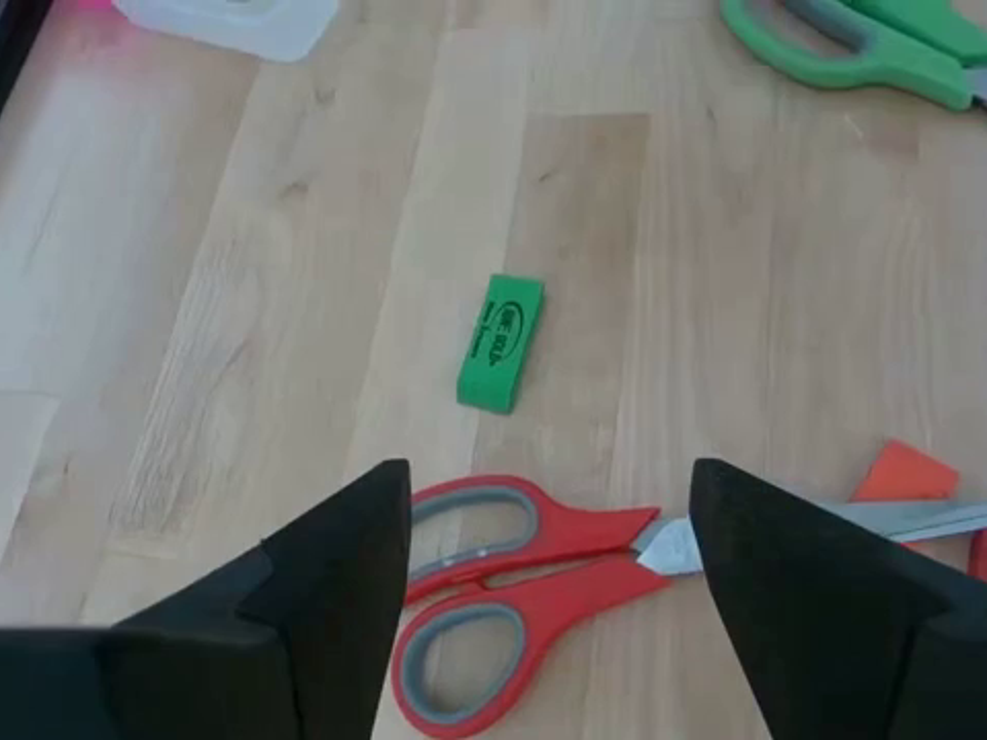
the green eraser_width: 2.0 centimetres.
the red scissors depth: 20.0 centimetres.
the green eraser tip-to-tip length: 4.9 centimetres.
